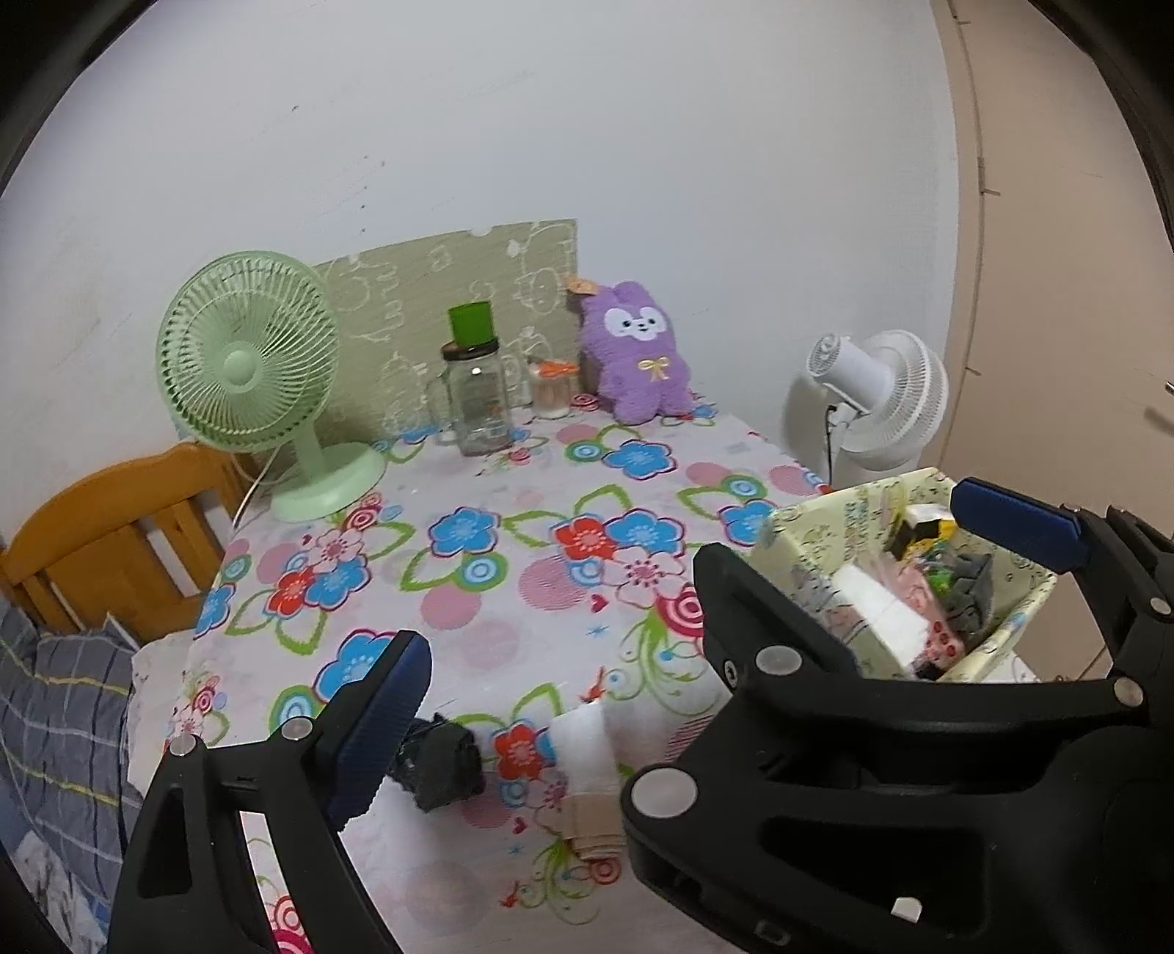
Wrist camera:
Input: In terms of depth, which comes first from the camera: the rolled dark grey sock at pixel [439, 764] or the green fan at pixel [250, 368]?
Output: The rolled dark grey sock is the nearer one.
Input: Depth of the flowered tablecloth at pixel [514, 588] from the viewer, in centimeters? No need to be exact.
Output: 37 cm from the camera.
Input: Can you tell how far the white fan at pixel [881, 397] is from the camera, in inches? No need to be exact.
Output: Maybe 27 in.
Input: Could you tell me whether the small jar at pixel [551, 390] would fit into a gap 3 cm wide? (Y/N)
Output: N
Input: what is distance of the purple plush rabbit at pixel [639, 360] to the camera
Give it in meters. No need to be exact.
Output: 0.58 m or so.
